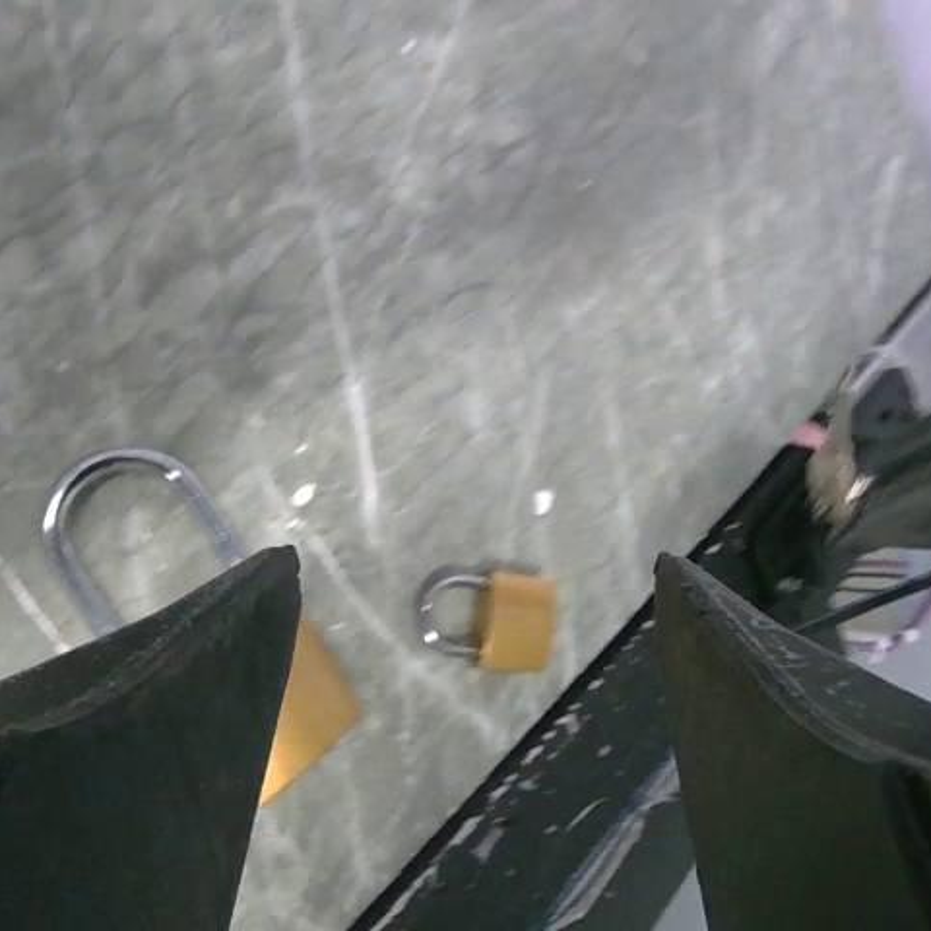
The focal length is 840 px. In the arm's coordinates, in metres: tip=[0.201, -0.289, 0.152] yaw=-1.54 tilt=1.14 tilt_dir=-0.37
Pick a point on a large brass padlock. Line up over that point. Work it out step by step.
Large brass padlock: at (319, 716)
Going straight down, the gripper lands at: (195, 560)
Gap right in the image ≈ 0.037 m
Gap up in the image ≈ -0.049 m
Image right, in the arm's axes = (cos(yaw), sin(yaw)) = (cos(-1.54), sin(-1.54)) = (0.031, -1.000)
Image up, in the arm's axes = (-sin(yaw), cos(yaw)) = (1.000, 0.031)
Move = gap right × image right + gap up × image up = 0.037 × (0.031, -1.000) + (-0.049) × (1.000, 0.031) = (-0.048, -0.039) m
New position = tip + move = (0.201, -0.289) + (-0.048, -0.039) = (0.153, -0.328) m
Distance to move = √((-0.048)² + (-0.039)²) = 0.062 m
Lined up before moving (within 0.02 m)? 0.062 ≥ 0.02, so no
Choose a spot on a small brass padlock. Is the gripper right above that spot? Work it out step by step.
Small brass padlock: at (513, 631)
Going straight down, the gripper lands at: (195, 560)
Gap right in the image ≈ 0.117 m
Gap up in the image ≈ -0.027 m
Image right, in the arm's axes = (cos(yaw), sin(yaw)) = (cos(-1.54), sin(-1.54)) = (0.031, -1.000)
Image up, in the arm's axes = (-sin(yaw), cos(yaw)) = (1.000, 0.031)
Move = gap right × image right + gap up × image up = 0.117 × (0.031, -1.000) + (-0.027) × (1.000, 0.031) = (-0.023, -0.118) m
New position = tip + move = (0.201, -0.289) + (-0.023, -0.118) = (0.178, -0.407) m
Distance to move = √((-0.023)² + (-0.118)²) = 0.120 m
Lined up (within 0.02 m)? 0.120 ≥ 0.02, so no
